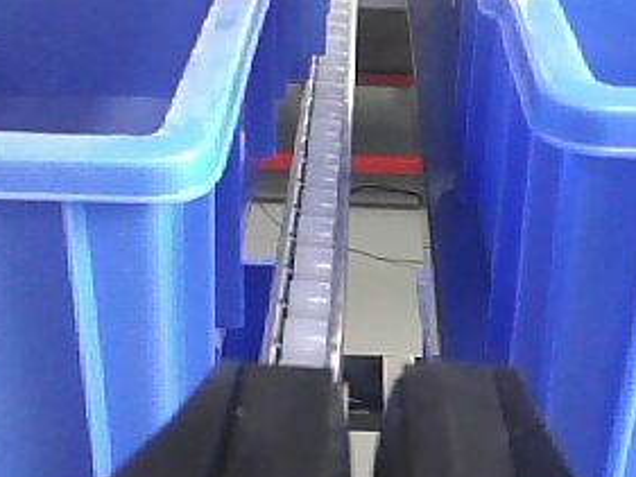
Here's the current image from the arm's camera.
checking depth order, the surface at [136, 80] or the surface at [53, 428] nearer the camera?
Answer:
the surface at [53, 428]
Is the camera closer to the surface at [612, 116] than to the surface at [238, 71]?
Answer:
yep
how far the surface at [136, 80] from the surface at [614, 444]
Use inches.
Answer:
19.2 inches
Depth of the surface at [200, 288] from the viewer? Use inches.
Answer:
15.0 inches
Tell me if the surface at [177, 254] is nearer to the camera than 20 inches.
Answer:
yep
